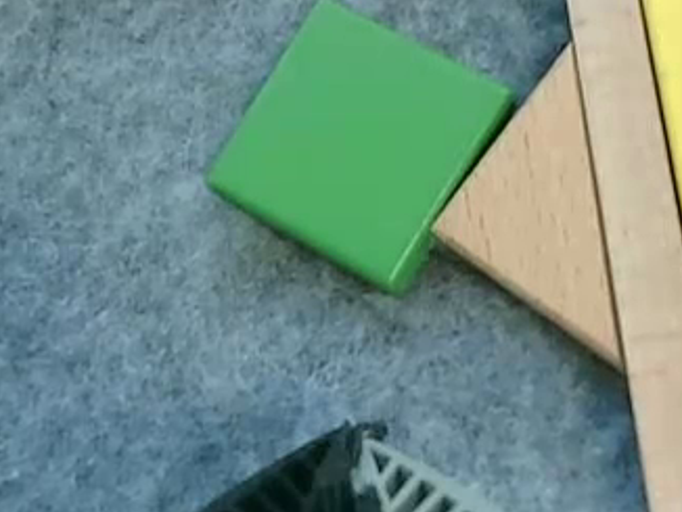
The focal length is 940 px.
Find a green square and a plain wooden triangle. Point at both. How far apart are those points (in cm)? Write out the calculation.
Green square: at (362, 143), depth ≈ 14.5 cm
Plain wooden triangle: at (540, 210), depth ≈ 13.8 cm
Offset in the image plane ≈ 2.8 cm
Depth offset = 14.5 − 13.8 = 0.7 cm
Straight-line distance = √(offset in the image plane² + depth offset²) = √(2.8² + 0.7²) = 2.9 cm
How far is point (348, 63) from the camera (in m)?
0.148
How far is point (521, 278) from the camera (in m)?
0.137
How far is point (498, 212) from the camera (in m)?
0.139
